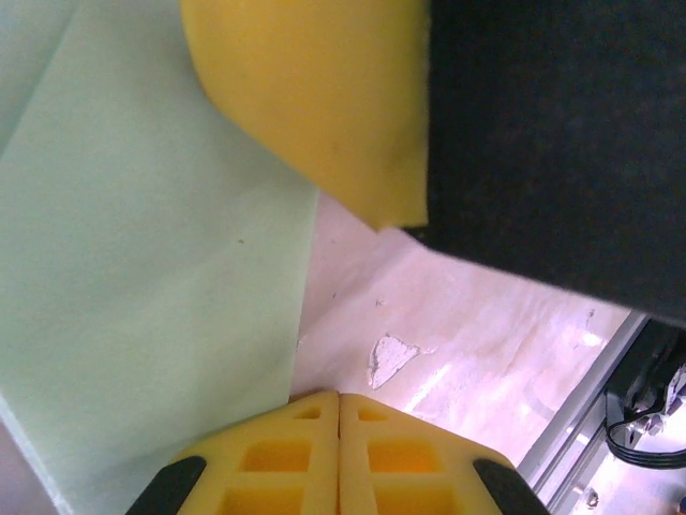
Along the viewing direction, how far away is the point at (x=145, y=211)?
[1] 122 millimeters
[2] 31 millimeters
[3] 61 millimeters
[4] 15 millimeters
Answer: 3
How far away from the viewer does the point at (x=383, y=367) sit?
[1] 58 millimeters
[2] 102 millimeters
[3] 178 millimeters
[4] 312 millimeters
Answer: 2
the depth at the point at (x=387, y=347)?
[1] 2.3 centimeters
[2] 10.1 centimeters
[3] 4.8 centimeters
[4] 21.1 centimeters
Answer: 2
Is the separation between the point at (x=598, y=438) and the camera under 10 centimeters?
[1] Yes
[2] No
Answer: 2
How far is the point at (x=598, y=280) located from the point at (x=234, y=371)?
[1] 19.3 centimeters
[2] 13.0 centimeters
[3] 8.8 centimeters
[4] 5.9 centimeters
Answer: 4
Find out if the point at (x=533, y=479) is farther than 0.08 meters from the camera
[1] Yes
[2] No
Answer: 1
